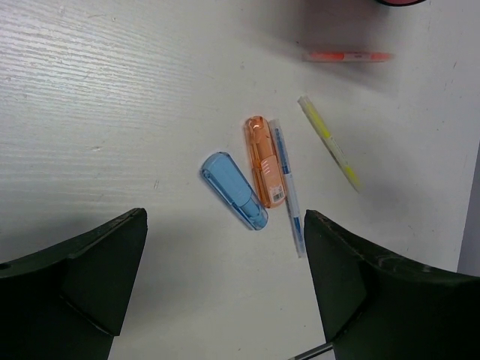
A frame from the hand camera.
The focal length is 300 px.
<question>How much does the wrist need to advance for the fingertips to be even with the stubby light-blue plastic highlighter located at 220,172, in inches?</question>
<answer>3.0 in or so.</answer>
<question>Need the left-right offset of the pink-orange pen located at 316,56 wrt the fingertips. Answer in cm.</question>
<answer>It's 8.6 cm to the right.</answer>
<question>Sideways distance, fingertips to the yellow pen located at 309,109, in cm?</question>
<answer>From here, 8.0 cm to the right.</answer>
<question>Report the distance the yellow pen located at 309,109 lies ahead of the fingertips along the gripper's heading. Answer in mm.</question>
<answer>I'd say 164 mm.</answer>
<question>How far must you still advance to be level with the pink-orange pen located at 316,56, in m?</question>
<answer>Still 0.202 m.</answer>
